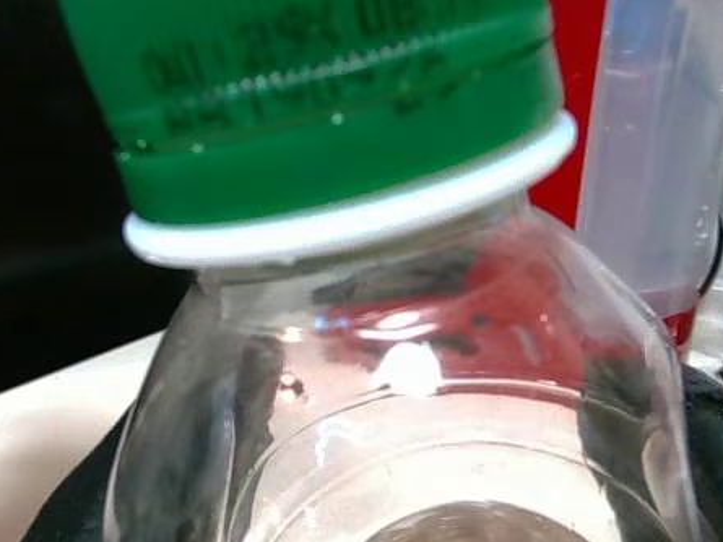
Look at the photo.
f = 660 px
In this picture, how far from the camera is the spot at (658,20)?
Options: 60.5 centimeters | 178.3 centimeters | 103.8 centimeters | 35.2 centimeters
35.2 centimeters
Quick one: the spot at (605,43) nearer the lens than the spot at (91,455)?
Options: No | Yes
No
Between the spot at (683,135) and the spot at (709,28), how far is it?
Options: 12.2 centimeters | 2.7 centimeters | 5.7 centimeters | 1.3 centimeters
5.7 centimeters
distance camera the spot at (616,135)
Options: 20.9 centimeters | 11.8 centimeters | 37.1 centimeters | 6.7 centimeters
37.1 centimeters
